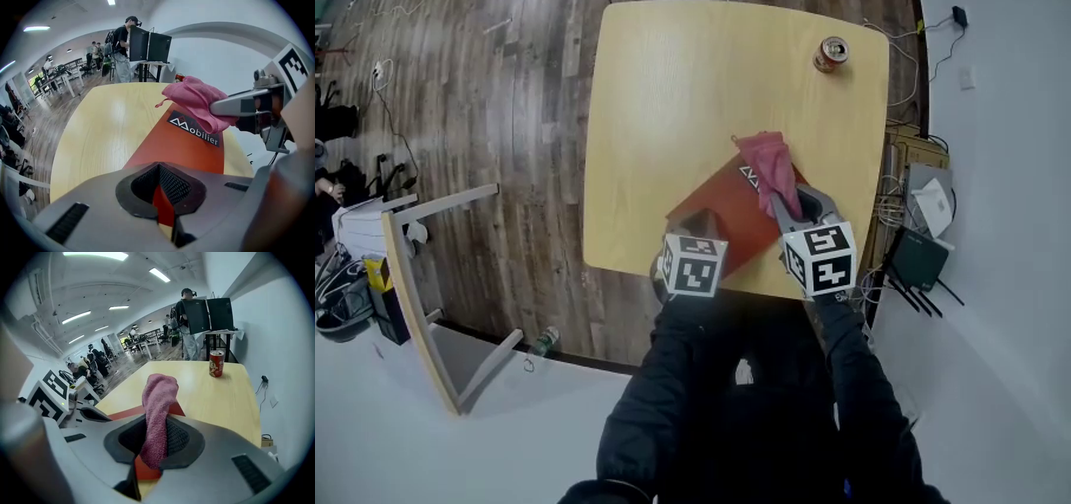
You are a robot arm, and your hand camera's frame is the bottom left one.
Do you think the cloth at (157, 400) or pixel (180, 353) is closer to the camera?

cloth at (157, 400)

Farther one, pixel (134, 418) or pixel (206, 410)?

pixel (206, 410)

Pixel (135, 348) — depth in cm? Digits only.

450.9

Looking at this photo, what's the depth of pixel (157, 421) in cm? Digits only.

7.8

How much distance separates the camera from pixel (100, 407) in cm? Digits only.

30.3

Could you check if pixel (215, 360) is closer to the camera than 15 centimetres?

Nope.

